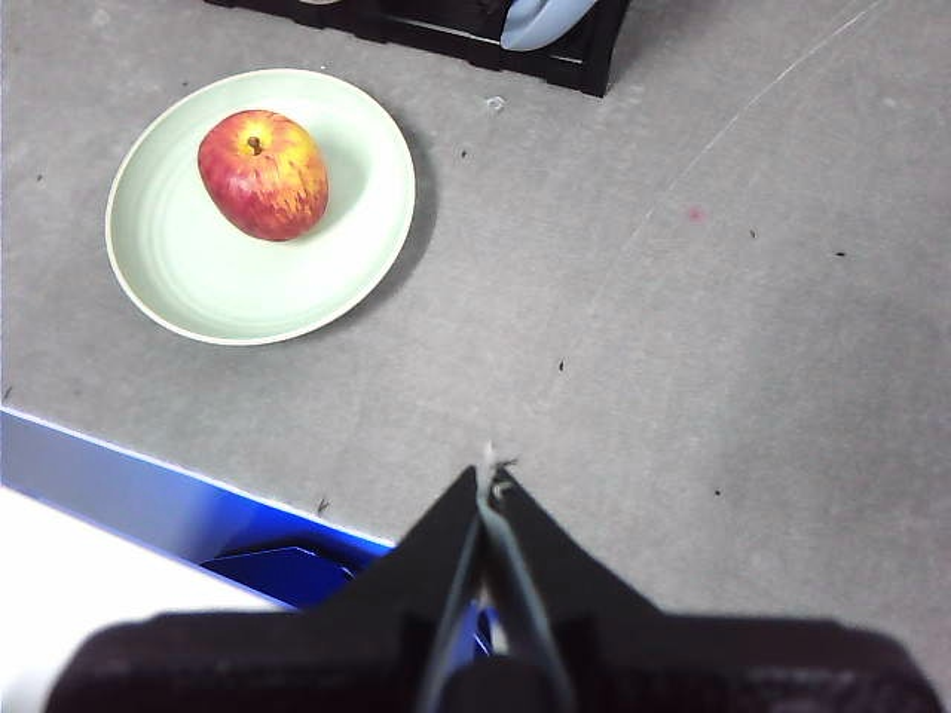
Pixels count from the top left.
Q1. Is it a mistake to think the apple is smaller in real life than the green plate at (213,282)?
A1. No.

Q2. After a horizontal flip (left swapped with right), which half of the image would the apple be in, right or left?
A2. Right.

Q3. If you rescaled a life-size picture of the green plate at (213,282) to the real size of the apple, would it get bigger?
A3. No.

